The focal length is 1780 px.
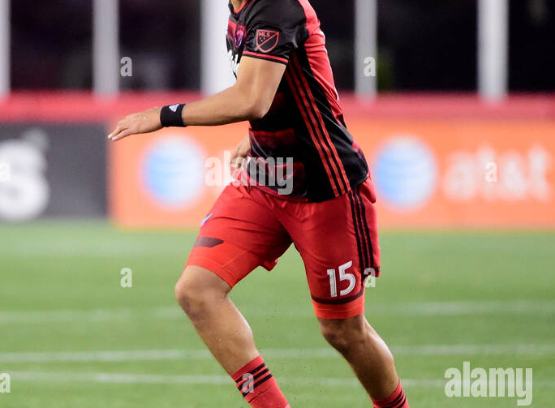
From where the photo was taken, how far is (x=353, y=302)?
7106mm

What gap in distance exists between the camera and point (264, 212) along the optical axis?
23.8ft

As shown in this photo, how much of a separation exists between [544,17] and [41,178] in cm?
1438

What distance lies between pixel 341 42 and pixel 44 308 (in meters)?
20.2

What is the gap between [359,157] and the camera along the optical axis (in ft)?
23.7

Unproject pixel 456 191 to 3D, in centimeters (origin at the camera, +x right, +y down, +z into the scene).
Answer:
(223, -16, 2223)

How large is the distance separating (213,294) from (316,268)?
0.42 m

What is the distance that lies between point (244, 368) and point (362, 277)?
603mm

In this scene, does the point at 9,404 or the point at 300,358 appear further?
the point at 300,358

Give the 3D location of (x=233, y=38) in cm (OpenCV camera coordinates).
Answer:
(-18, -66, 709)

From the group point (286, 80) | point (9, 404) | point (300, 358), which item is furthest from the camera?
point (300, 358)

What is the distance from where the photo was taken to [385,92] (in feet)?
109

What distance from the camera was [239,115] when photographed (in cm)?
671

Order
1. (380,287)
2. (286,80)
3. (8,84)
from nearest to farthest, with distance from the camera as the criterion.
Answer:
1. (286,80)
2. (380,287)
3. (8,84)

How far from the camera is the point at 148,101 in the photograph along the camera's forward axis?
24043 millimetres

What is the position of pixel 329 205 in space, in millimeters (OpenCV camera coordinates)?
(206, 7, 7125)

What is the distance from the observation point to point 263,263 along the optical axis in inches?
288

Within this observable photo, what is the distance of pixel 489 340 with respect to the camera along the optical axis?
12.2 metres

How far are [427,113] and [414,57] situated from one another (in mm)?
10942

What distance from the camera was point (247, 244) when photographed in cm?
722

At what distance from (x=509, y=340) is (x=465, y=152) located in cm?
1000

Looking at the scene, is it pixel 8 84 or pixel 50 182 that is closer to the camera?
pixel 50 182

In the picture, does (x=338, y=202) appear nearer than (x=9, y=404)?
Yes
